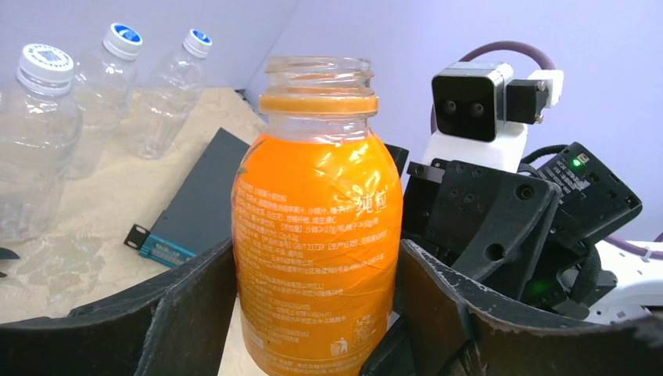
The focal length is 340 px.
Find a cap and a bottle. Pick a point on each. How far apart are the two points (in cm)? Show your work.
Cap: at (123, 41), depth: about 34.1 cm
Bottle: at (316, 200), depth: about 9.9 cm
Gap in the image plane: about 26.2 cm
Depth gap = 34.1 - 9.9 = 24.2 cm
Total distance = sqrt(gap in the image plane^2 + depth gap^2) = sqrt(26.2^2 + 24.2^2) = 35.7 cm
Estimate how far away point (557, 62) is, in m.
0.611
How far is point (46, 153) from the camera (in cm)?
28.7
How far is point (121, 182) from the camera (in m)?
0.475
